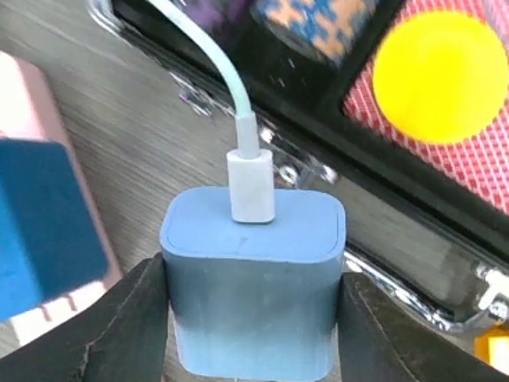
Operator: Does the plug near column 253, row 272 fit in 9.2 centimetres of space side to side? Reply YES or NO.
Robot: YES
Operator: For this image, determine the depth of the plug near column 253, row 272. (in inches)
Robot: Roughly 5.2 inches from the viewpoint.
